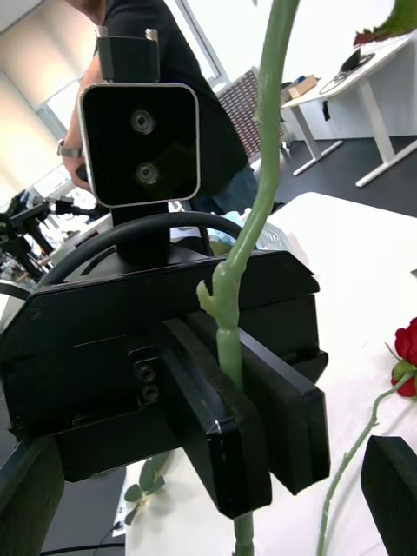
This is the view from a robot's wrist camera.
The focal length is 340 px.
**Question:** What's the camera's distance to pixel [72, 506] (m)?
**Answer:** 1.683

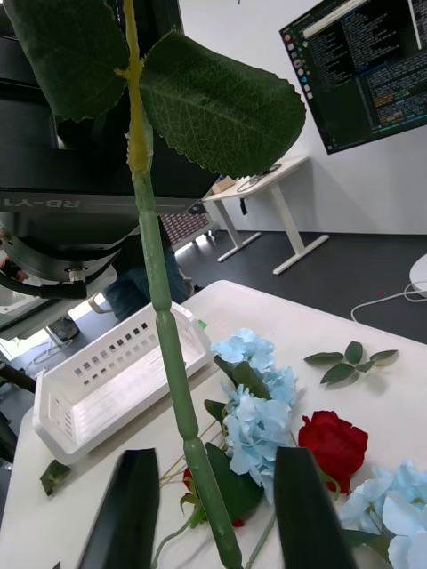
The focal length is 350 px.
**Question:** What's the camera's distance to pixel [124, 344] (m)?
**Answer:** 0.915

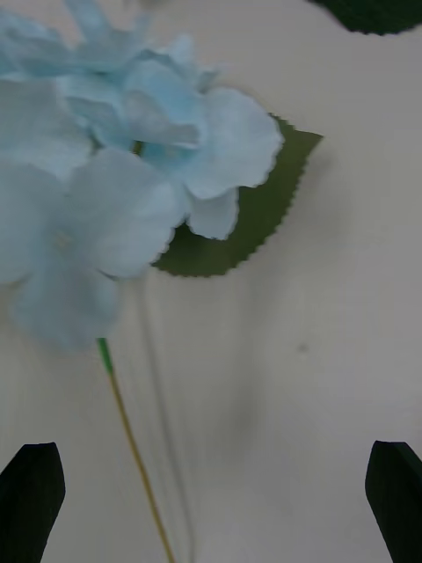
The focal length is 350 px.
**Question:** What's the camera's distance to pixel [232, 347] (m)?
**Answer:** 0.188

